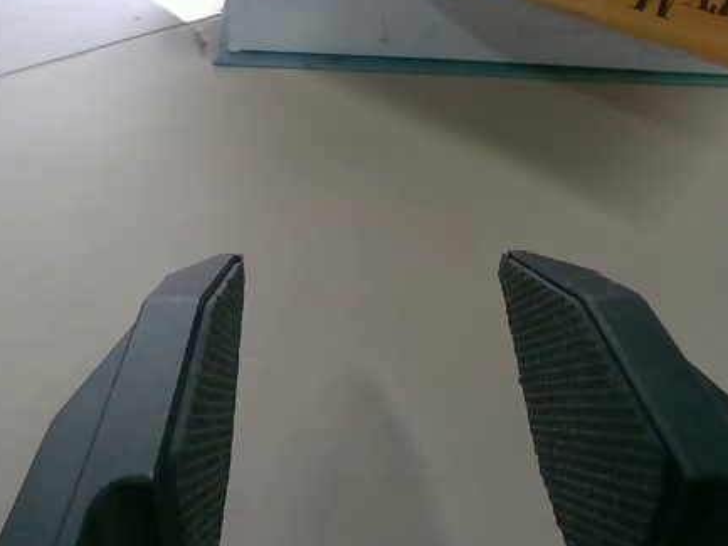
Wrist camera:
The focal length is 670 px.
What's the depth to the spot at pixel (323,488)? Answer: 11.2 centimeters
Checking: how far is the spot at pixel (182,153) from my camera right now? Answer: 17.3 centimeters
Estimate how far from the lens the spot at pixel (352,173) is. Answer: 17.5 centimeters
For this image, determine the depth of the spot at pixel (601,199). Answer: 18.2 centimeters
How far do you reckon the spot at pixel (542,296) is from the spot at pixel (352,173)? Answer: 9.3 centimeters
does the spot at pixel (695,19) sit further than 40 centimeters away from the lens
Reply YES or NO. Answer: NO
